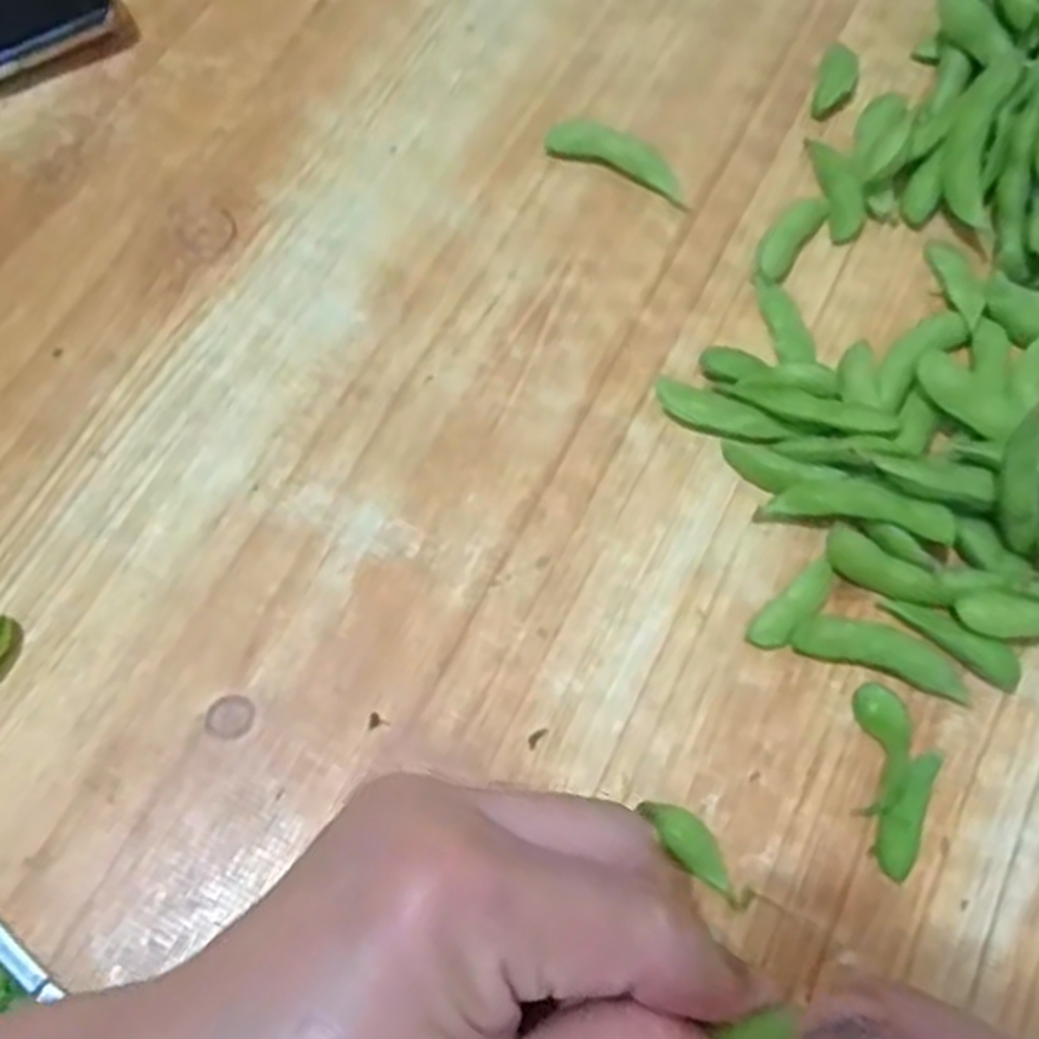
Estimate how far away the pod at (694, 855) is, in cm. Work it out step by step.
Endpoints: (654, 801), (741, 909)
Actual span ~ 3.6 cm
Span in pixels = sqrt((741 - 654)**2 + (909 - 801)**2) = 139 px
Focal length ~ 1020 px
Distance = focal length * actual span / span in pixels = 1020 * 3.6 / 139 = 26.4 cm
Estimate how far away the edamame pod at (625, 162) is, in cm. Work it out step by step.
Endpoints: (545, 137), (682, 192)
Actual span ~ 5.1 cm
Span in pixels = sqrt((682 - 545)**2 + (192 - 137)**2) = 148 px
Distance = focal length * actual span / span in pixels = 1020 * 5.1 / 148 = 35.1 cm
